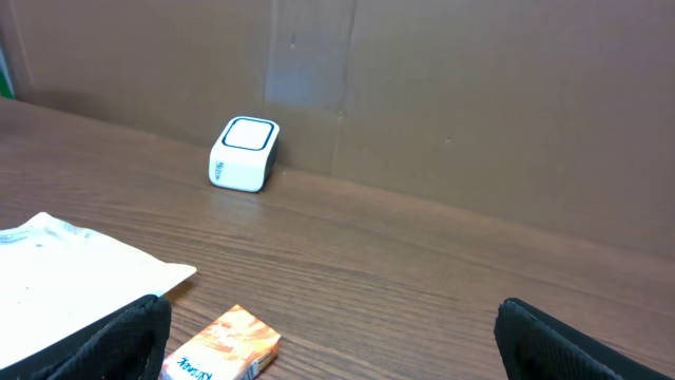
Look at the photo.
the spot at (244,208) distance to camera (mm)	502
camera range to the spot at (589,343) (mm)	66
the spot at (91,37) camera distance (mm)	707
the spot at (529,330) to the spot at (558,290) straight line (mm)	434
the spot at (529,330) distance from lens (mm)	79
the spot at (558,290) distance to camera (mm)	428
